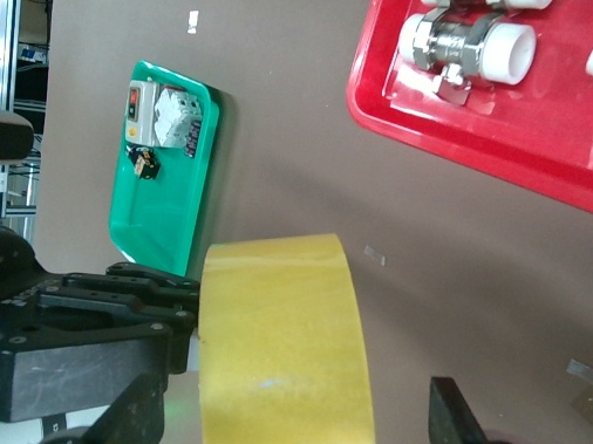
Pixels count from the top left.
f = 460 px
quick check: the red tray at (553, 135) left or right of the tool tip right
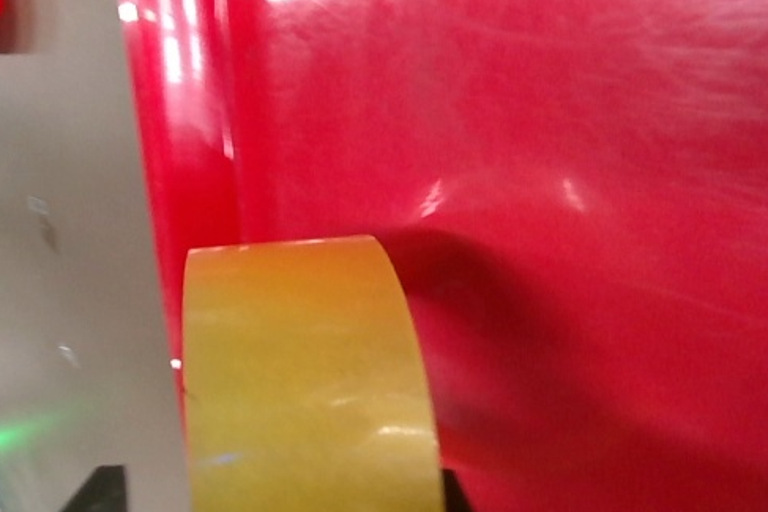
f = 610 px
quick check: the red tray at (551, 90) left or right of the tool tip right
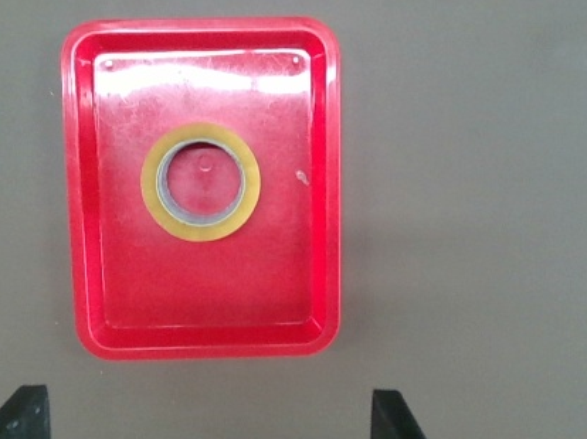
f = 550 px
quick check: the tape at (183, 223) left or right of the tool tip left
